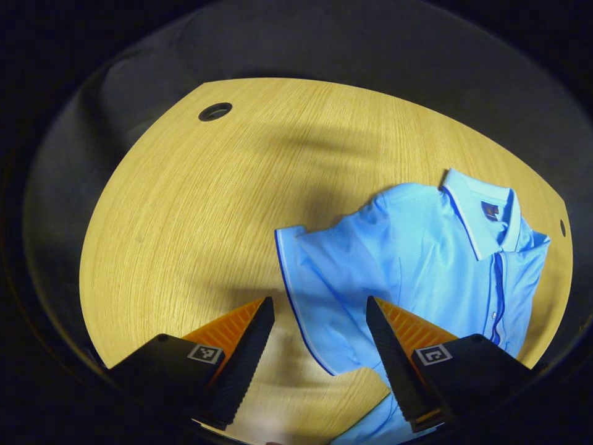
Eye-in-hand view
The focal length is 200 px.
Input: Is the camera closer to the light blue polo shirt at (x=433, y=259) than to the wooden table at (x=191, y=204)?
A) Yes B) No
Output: A) Yes
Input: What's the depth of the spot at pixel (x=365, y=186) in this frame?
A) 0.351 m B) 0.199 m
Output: B) 0.199 m
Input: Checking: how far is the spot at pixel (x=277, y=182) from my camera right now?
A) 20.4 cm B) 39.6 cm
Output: A) 20.4 cm
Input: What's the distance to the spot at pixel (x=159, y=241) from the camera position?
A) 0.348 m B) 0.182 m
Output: B) 0.182 m
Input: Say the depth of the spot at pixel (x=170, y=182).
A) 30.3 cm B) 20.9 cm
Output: B) 20.9 cm
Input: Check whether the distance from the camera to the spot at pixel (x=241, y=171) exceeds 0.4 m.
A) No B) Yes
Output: A) No
